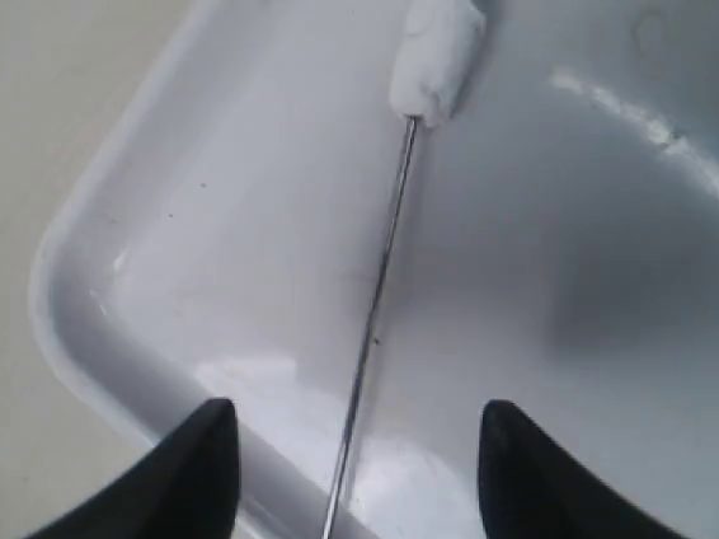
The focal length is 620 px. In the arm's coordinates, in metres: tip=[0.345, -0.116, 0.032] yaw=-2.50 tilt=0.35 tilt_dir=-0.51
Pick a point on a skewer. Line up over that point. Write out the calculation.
Skewer: pixel (369, 345)
Where the gripper would land: (383, 394)
Offset right in the picture ≈ -0.005 m
Offset up in the picture ≈ 0.012 m
Picture right, in the arm's axes = (cos(yaw), sin(yaw)) = (cos(-2.50), sin(-2.50)) = (-0.801, -0.598)
Picture up, in the arm's axes = (-sin(yaw), cos(yaw)) = (0.598, -0.801)
Move = offset right * picture right + offset up * picture up = -0.005 * (-0.801, -0.598) + 0.012 * (0.598, -0.801) = (0.011, -0.007) m
Target = tip + move = (0.345, -0.116) + (0.011, -0.007) = (0.356, -0.123) m
Distance to move = sqrt(0.011^2 + (-0.007)^2) = 0.013 m
Lined up before the move (within 0.02 m)? 0.013 < 0.02, so yes
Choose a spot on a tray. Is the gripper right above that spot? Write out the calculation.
Tray: pixel (90, 345)
Where the gripper would land: (383, 394)
Offset right in the picture ≈ -0.079 m
Offset up in the picture ≈ 0.011 m
Picture right, in the arm's axes = (cos(yaw), sin(yaw)) = (cos(-2.50), sin(-2.50)) = (-0.801, -0.598)
Picture up, in the arm's axes = (-sin(yaw), cos(yaw)) = (0.598, -0.801)
Move = offset right * picture right + offset up * picture up = -0.079 * (-0.801, -0.598) + 0.011 * (0.598, -0.801) = (0.070, 0.038) m
Target = tip + move = (0.345, -0.116) + (0.070, 0.038) = (0.415, -0.078) m
Distance to move = sqrt(0.070^2 + 0.038^2) = 0.080 m
Lined up (within 0.02 m)? 0.080 >= 0.02, so no
